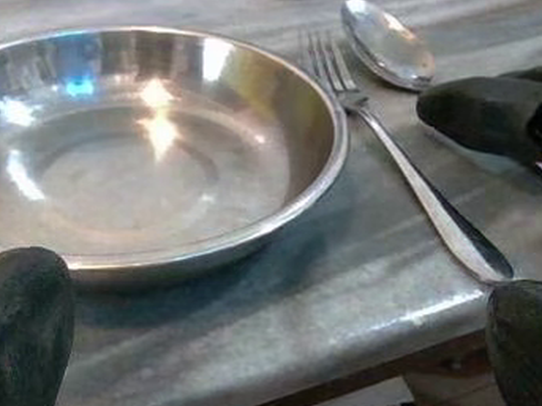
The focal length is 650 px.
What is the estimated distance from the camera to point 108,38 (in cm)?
27.7

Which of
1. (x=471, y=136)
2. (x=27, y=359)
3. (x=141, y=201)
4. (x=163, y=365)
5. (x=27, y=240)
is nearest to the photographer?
(x=27, y=359)

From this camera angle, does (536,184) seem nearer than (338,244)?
No

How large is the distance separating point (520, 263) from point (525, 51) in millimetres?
191

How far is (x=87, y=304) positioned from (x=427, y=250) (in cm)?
11.8

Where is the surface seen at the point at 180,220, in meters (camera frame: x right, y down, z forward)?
(-0.032, 0.007, 0.230)

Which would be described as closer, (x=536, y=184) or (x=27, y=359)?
(x=27, y=359)

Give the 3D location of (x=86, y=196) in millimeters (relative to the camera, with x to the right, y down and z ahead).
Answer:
(-68, -2, 236)

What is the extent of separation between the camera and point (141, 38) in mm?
279

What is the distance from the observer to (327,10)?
406 millimetres

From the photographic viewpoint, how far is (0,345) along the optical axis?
68 millimetres

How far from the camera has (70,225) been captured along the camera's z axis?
0.222 meters

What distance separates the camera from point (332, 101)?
0.246 metres

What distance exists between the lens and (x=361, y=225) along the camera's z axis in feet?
0.783

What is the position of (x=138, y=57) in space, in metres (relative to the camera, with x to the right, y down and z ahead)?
(-0.057, -0.062, 0.279)

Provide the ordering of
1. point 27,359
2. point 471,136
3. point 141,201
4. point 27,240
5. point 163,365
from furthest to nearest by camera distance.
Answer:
point 471,136 → point 141,201 → point 27,240 → point 163,365 → point 27,359

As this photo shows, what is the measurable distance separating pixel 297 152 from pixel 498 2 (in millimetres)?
257

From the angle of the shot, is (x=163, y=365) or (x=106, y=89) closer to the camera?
(x=163, y=365)

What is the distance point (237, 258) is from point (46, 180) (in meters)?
0.089

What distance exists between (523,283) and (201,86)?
0.204 meters

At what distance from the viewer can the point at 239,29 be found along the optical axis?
0.373 meters

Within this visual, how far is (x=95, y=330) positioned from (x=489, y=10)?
1.120 ft

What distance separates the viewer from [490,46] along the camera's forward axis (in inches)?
14.80
